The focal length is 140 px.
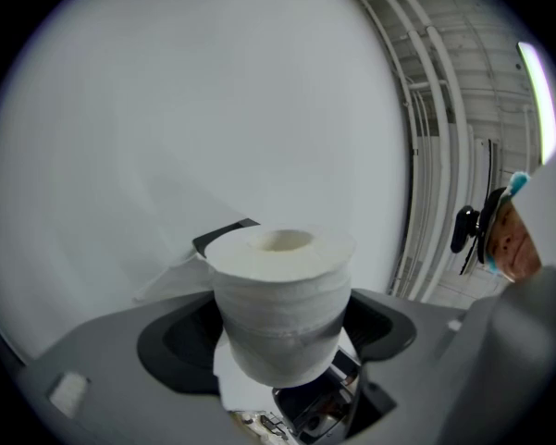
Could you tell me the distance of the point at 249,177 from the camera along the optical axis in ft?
0.728

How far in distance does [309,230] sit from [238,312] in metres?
0.065

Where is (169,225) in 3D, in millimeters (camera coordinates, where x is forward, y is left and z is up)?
(171, 155, -3)

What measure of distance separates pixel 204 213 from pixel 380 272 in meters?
1.154

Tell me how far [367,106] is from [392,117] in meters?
0.415

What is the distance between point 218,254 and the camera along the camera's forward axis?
0.071 metres

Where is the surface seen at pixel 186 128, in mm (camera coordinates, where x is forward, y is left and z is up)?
(154, 128, 132)

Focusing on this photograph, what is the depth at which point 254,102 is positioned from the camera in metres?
0.194

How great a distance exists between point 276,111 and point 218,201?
0.192 m

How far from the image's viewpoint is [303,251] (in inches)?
2.85

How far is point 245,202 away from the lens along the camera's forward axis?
0.748ft

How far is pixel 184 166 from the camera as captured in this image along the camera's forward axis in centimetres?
16.7

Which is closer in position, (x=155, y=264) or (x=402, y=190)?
(x=155, y=264)

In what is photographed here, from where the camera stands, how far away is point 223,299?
0.208 feet

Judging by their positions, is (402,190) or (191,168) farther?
(402,190)

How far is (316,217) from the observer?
1.082ft

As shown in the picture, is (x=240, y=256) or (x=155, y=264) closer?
(x=240, y=256)

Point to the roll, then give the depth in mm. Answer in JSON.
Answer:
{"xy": [278, 300], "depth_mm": 54}
